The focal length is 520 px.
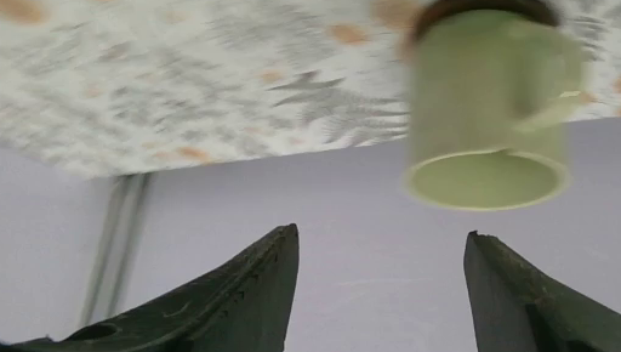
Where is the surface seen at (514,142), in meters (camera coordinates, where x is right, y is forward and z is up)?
(0.094, 0.229, 0.015)

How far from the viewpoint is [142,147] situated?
0.550 m

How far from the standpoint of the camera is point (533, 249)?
408 millimetres

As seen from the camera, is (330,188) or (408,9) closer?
(408,9)

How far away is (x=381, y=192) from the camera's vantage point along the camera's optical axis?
1.661 ft

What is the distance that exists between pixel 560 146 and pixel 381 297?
264 mm

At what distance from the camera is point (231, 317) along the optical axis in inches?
3.62

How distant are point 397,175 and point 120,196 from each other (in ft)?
1.198

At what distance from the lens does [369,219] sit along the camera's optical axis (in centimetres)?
50.2

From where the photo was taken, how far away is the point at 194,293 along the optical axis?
99mm

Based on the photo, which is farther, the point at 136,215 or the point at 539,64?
the point at 136,215

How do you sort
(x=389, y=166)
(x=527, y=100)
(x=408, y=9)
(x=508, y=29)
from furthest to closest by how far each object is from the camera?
(x=389, y=166) > (x=408, y=9) > (x=508, y=29) > (x=527, y=100)

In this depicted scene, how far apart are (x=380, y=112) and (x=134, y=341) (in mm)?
355

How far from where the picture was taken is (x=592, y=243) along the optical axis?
1.262 ft

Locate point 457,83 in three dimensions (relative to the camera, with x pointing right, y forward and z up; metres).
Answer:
(0.074, 0.253, 0.046)

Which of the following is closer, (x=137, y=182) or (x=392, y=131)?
(x=392, y=131)

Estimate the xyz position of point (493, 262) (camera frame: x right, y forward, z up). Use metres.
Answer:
(0.042, 0.114, -0.020)

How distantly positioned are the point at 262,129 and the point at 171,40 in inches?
5.10

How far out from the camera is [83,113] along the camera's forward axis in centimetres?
49.6

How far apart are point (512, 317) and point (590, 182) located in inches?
14.30

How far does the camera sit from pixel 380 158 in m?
0.521

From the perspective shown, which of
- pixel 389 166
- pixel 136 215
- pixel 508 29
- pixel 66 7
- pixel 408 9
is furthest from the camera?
pixel 136 215

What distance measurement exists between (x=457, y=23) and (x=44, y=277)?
1.747ft
